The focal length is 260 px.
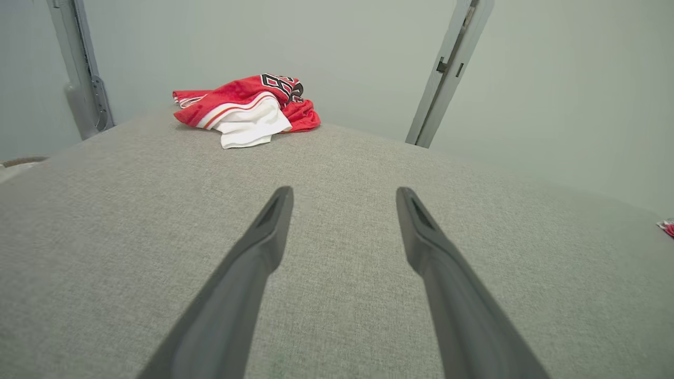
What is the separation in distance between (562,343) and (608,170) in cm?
87.8

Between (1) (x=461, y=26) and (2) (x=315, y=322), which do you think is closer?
(2) (x=315, y=322)

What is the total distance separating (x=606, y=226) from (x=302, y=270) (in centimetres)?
46.3

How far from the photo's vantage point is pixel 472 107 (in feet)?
2.324

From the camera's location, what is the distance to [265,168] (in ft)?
1.002

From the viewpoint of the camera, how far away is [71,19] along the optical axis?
2.081ft

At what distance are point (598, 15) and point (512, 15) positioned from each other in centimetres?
20.2

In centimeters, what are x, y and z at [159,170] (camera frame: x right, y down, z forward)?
(-18.9, -1.1, 27.0)

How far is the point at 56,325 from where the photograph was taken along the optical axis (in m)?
0.149

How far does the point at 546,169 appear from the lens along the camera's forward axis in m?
0.779

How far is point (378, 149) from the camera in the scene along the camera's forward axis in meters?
0.413

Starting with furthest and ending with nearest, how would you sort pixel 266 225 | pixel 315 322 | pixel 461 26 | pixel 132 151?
1. pixel 461 26
2. pixel 132 151
3. pixel 315 322
4. pixel 266 225

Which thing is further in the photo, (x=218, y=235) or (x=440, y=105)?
(x=440, y=105)

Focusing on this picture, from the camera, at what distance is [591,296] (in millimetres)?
243

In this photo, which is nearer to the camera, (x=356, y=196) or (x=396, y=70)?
(x=356, y=196)

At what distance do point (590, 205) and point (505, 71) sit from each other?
1.308ft

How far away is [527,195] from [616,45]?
1.863 ft

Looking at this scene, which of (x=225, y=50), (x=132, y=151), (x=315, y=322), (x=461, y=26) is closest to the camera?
(x=315, y=322)

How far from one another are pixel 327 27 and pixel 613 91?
77.0 centimetres

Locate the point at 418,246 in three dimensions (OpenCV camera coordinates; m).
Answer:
(0.026, 0.020, 0.080)

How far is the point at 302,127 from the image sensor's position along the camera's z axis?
1.341ft

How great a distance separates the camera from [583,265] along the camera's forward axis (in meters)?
0.277

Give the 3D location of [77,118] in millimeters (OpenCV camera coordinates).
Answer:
(-715, -172, 674)
